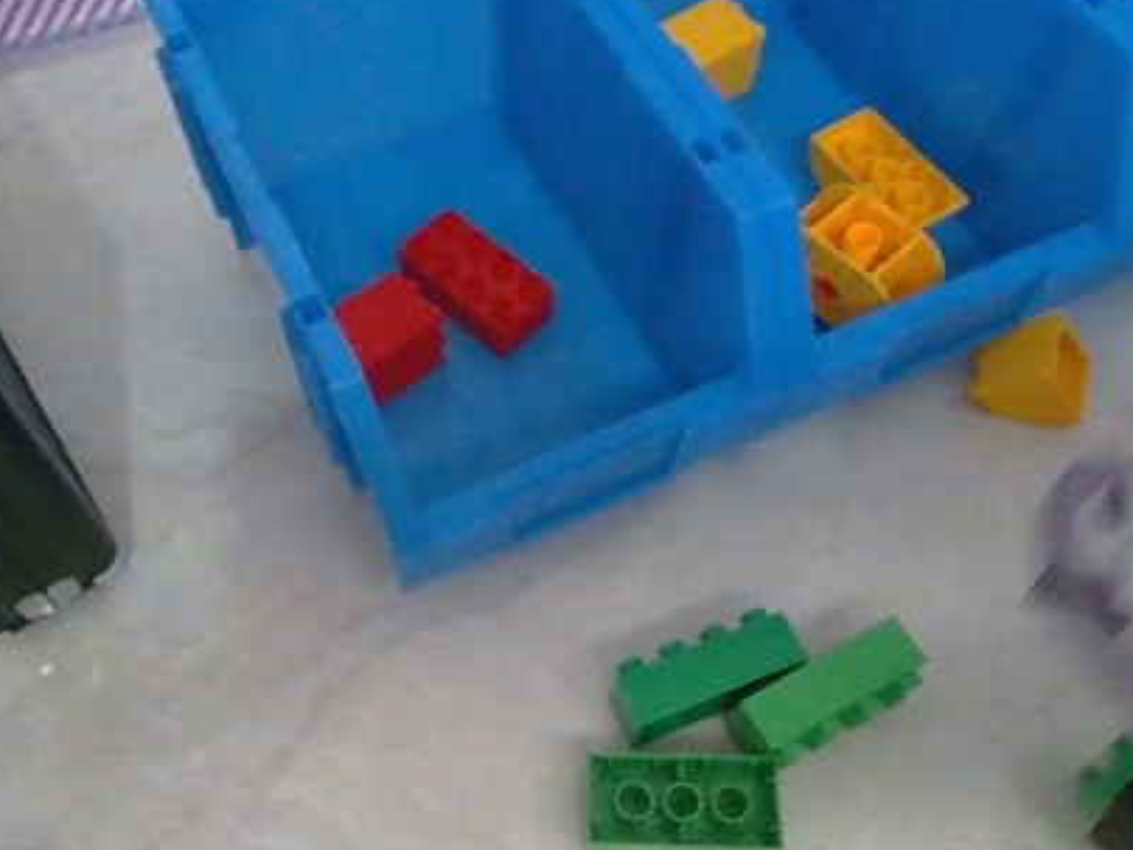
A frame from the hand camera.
### Which of the small orange-yellow studded plastic brick located at (859, 150) or the red lego located at (466, 276) does not have the other one to its right, from the camera's view?
the small orange-yellow studded plastic brick

### If a sheet were pulled sideways across the picture so it covered the red lego located at (466, 276) before the small orange-yellow studded plastic brick located at (859, 150), which side would it come from, right or left?
left

### Cropping slivers off the image's lower edge, which object is lost sooner, the small orange-yellow studded plastic brick located at (859, 150) or the green lego located at (666, 691)?
the green lego

